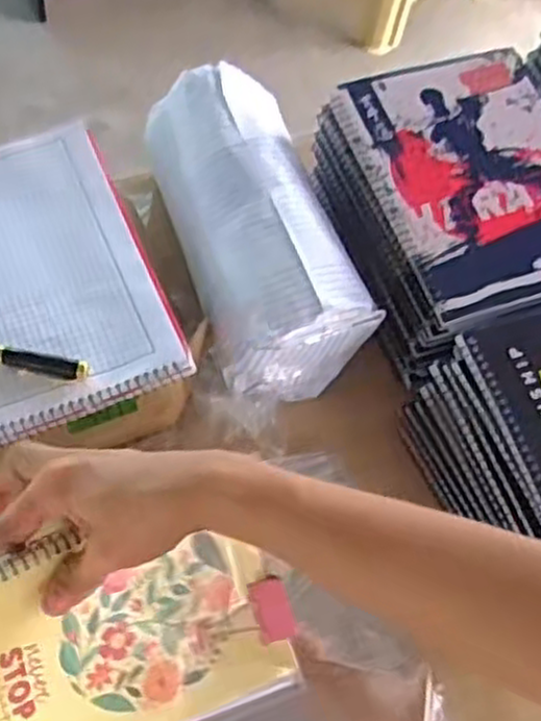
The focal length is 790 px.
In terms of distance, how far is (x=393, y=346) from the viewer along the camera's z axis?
61.9cm

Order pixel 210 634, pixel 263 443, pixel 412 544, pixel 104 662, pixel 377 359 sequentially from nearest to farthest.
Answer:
1. pixel 412 544
2. pixel 104 662
3. pixel 210 634
4. pixel 263 443
5. pixel 377 359

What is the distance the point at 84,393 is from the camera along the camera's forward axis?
1.606 feet

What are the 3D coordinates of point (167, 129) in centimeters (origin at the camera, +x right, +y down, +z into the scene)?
(-7.9, -17.0, 61.4)

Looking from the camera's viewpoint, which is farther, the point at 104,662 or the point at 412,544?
the point at 104,662

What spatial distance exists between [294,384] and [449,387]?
10.8 centimetres

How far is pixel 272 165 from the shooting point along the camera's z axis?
22.76 inches

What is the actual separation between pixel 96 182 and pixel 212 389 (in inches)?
6.63

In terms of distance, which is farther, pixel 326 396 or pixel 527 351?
pixel 326 396

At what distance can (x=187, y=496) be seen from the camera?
1.202ft

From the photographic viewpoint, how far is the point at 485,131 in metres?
0.602

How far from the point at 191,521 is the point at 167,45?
2.230 meters

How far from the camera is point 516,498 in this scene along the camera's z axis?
493 mm

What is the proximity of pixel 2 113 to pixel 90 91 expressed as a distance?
1.524 ft

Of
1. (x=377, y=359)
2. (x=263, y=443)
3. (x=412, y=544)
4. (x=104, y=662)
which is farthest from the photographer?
(x=377, y=359)

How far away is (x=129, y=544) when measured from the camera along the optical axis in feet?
1.207

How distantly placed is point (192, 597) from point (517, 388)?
236mm

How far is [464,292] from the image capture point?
53.4 centimetres

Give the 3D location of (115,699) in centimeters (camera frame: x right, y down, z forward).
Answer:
(-9.1, 19.9, 43.9)

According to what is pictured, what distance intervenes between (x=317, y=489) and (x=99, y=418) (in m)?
0.215

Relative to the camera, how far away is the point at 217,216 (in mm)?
568

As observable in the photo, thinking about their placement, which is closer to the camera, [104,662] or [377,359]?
[104,662]

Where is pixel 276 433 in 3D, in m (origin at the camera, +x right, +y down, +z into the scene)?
(0.004, 0.051, 0.539)
